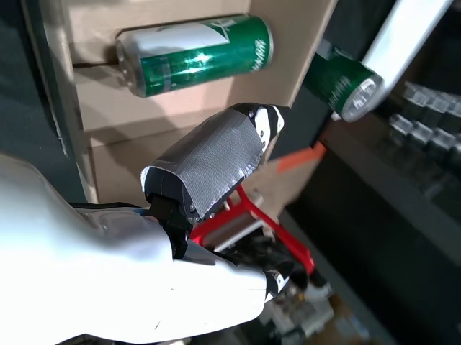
the green aluminium can at (162, 59) long side	135 millimeters
camera-to-green aluminium can at (162, 59) distance	214 millimeters
